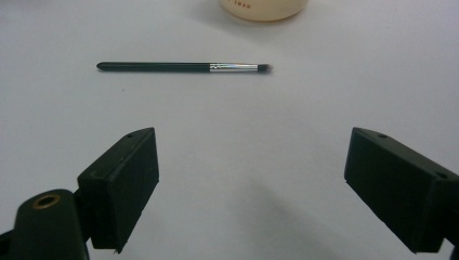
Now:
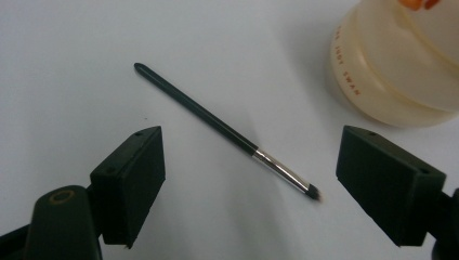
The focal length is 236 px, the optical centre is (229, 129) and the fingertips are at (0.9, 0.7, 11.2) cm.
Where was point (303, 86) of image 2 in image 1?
[218, 27]
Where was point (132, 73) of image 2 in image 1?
[97, 72]
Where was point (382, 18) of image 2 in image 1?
out of view
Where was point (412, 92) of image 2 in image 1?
out of view
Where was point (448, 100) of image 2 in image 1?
out of view
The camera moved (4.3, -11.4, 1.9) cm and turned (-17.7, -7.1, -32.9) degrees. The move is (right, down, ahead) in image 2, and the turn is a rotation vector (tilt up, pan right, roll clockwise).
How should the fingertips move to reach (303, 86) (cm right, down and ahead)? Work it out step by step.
Same point in image 1: (218, 27)
Lens distortion: small
With the camera's turn undone = (218, 27) rotated by (17.7, 7.1, 32.9) degrees = (341, -52)
Disparity in y = -52 - 86 = -138 px
Pixels from centre = -52 - 129 = -181 px
Depth = (focal length * move down - pixels from centre * move ahead) / disparity = (236 * (-11.4) - (-181) * 1.9) / (-138) = (-2690.4 - (-343.9)) / (-138) = -2346.5 / (-138) = 17.0 cm
Right of the camera = (x - centre x) * depth / focal length = (303 - 229) * 17.0 / 236 = 5.3 cm
Down from the camera = (y - centre y) * depth / focal length = (86 - 129) * 17.0 / 236 = -3.1 cm
From the fingertips = (right, down, depth) - fingertips = (5.3, -3.1, 17.0) - (0.9, 0.7, 11.2) = (4.4, -3.8, 5.8) cm
Would the fingertips close on that exact spot? no
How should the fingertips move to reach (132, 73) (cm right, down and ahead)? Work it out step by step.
Same point in image 1: (97, 72)
Lens distortion: small
With the camera's turn undone = (97, 72) rotated by (17.7, 7.1, 32.9) degrees = (191, -72)
Disparity in y = -72 - 73 = -145 px
Pixels from centre = -72 - 129 = -201 px
Depth = (focal length * move down - pixels from centre * move ahead) / disparity = (236 * (-11.4) - (-201) * 1.9) / (-145) = (-2690.4 - (-381.9)) / (-145) = -2308.5 / (-145) = 15.9 cm
Right of the camera = (x - centre x) * depth / focal length = (132 - 229) * 15.9 / 236 = -6.5 cm
Down from the camera = (y - centre y) * depth / focal length = (73 - 129) * 15.9 / 236 = -3.8 cm
From the fingertips = (right, down, depth) - fingertips = (-6.5, -3.8, 15.9) - (0.9, 0.7, 11.2) = (-7.4, -4.5, 4.7) cm
Would the fingertips close on that exact spot? no
